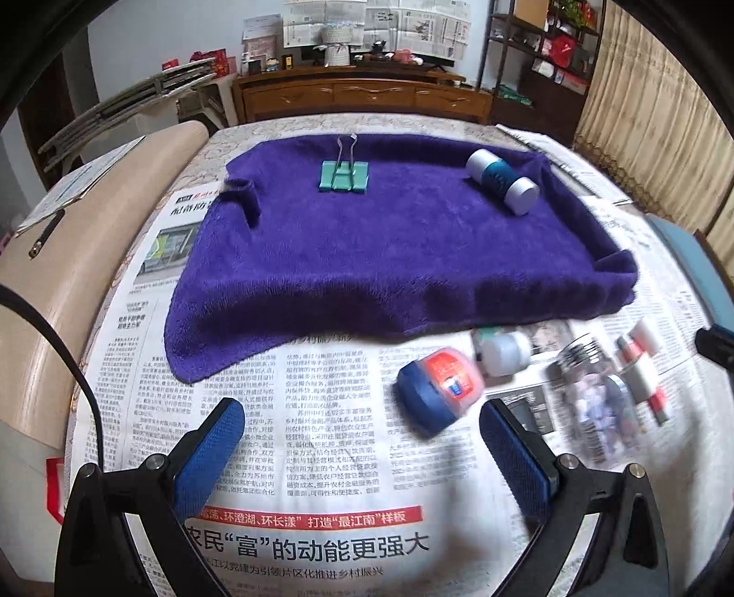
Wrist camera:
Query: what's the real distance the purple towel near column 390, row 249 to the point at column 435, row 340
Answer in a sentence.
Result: Going straight from the purple towel near column 390, row 249 to the point at column 435, row 340 covers 2.9 inches.
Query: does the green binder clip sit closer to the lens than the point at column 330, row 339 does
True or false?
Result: False.
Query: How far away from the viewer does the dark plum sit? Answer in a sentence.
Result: I'd need a view that shows the dark plum, and this one doesn't.
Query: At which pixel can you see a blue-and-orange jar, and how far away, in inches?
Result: column 439, row 392, 4.7 inches
